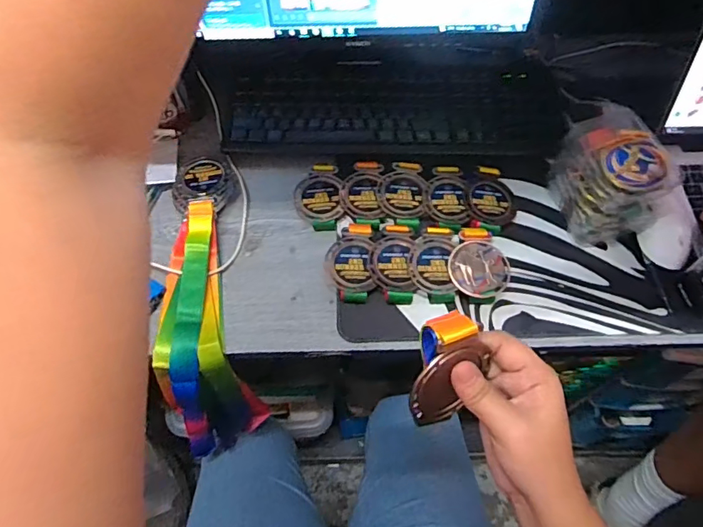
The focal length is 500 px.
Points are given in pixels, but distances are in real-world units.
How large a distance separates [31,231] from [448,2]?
0.569 m

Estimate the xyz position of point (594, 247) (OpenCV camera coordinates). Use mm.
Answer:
(280, -18, 573)

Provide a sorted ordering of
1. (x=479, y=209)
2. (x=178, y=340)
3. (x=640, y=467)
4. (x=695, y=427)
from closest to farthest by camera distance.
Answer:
1. (x=178, y=340)
2. (x=479, y=209)
3. (x=695, y=427)
4. (x=640, y=467)

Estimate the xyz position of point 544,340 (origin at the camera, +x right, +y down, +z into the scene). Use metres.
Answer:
(0.202, 0.081, 0.519)

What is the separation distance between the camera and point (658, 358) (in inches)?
27.59

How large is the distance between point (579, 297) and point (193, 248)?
42.2cm

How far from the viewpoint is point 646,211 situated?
21.00 inches

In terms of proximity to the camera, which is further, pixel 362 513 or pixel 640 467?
pixel 640 467

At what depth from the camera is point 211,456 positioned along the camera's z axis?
670 mm

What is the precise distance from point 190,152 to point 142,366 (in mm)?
524

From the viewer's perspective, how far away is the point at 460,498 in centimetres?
58.5

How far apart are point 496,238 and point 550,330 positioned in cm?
11.7

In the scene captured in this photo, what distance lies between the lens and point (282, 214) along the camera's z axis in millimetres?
600

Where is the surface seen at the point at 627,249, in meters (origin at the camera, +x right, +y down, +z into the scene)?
(0.315, -0.016, 0.568)

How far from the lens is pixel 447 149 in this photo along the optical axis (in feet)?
2.054

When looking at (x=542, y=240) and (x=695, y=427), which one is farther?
(x=695, y=427)

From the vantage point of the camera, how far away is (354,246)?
0.549 m

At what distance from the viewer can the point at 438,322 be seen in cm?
30.9

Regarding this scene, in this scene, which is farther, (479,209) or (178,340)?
(479,209)

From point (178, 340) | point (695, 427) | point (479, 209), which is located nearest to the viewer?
point (178, 340)

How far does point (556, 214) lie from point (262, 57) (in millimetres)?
423

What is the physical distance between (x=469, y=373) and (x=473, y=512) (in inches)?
13.57

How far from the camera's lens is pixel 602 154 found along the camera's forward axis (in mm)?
503
